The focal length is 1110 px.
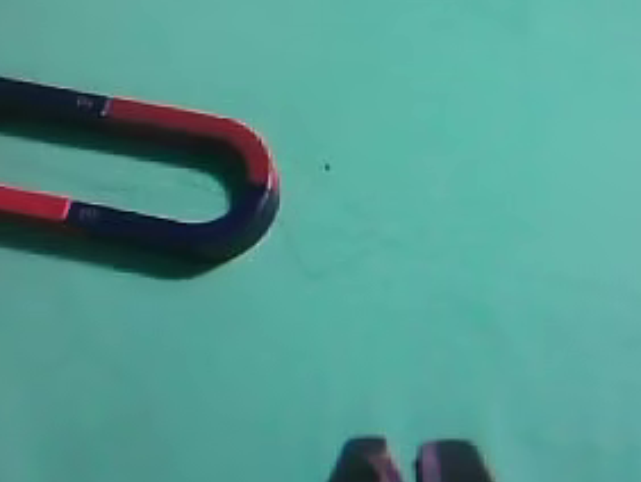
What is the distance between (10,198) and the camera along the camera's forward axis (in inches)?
19.57

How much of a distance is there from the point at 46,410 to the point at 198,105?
147 millimetres

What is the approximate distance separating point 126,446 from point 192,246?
0.279ft

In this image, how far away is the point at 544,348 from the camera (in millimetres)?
456

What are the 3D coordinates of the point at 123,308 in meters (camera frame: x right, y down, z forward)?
(-0.083, 0.028, 0.483)

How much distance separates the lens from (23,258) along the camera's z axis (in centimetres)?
49.7

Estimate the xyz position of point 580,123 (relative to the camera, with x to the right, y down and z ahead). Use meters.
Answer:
(0.115, -0.052, 0.485)

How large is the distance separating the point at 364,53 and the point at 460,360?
5.87 inches

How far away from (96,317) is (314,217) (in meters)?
0.101

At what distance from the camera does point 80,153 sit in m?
0.510

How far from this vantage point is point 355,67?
50.7cm

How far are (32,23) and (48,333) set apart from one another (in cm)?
15.1

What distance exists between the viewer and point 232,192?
49.3 cm

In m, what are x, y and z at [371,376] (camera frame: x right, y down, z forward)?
(0.021, 0.056, 0.461)

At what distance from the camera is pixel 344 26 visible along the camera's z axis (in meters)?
0.514

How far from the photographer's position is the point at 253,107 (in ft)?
1.664

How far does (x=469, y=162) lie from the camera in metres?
0.486

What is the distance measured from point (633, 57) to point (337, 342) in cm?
18.4
